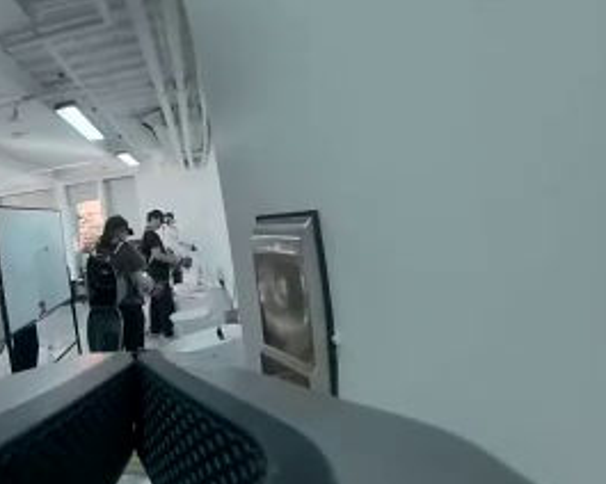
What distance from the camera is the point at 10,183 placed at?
2.71 m

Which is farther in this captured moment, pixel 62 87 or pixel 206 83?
pixel 62 87

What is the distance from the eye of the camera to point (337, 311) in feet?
0.75

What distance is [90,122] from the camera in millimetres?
2538

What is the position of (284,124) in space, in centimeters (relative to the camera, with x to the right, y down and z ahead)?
(-0.9, -7.8, 23.2)

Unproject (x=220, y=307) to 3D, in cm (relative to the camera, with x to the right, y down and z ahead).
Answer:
(-78.6, 67.0, 348.3)

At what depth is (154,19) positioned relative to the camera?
4.881 ft

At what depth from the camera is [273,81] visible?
229 millimetres

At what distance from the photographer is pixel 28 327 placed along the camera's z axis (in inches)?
72.73

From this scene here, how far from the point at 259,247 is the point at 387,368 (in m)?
0.12

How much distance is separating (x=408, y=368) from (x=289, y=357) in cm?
9.2

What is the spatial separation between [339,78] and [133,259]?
2.55 meters

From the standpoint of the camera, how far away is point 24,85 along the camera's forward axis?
181.5 cm

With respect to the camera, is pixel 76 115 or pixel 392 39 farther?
pixel 76 115

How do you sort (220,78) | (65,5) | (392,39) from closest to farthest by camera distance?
(392,39) → (220,78) → (65,5)

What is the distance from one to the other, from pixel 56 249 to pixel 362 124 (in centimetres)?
302.2

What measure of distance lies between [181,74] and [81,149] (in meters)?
1.92

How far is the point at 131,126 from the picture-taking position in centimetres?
308.8

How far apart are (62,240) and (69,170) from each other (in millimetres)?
1169

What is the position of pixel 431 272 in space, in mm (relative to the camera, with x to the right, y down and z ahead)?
(60, 15, 175)

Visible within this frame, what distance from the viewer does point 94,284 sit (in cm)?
223.3

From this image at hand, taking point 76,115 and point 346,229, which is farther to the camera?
point 76,115

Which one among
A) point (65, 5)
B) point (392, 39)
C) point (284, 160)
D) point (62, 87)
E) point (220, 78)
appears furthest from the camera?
point (62, 87)
